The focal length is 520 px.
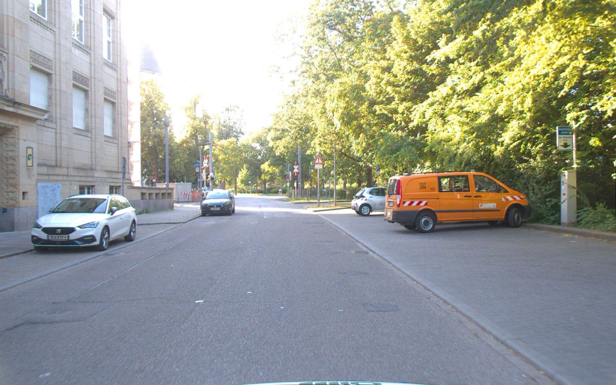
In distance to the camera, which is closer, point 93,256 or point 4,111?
point 93,256

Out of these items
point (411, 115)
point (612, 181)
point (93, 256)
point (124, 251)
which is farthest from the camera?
point (411, 115)

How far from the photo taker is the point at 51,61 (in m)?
20.3

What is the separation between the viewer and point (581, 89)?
1793cm

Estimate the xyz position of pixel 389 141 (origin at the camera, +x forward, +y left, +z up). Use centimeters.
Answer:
(2591, -384, 231)

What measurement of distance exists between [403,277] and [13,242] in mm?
11790

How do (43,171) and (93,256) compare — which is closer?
(93,256)

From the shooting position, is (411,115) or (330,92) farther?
(330,92)

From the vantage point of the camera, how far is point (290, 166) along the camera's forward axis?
2782 inches

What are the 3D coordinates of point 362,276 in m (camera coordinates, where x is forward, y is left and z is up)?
(9.35, -0.88, -1.49)

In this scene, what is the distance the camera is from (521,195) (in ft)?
57.2

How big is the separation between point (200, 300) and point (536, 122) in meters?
15.6

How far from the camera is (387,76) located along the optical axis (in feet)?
91.1

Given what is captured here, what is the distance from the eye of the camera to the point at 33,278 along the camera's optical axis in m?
9.81

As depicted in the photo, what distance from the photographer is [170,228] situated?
21.7m

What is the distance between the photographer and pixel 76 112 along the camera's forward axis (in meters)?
23.0

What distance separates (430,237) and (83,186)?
51.2ft

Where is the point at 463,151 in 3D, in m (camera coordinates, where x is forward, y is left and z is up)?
(23.20, -6.74, 1.60)

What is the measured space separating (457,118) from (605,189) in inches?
227

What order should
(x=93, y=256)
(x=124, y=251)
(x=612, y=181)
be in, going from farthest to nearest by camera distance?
(x=612, y=181), (x=124, y=251), (x=93, y=256)

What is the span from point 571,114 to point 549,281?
416 inches

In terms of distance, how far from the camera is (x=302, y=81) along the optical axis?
44.6m

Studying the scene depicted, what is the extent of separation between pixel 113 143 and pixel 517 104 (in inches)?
777
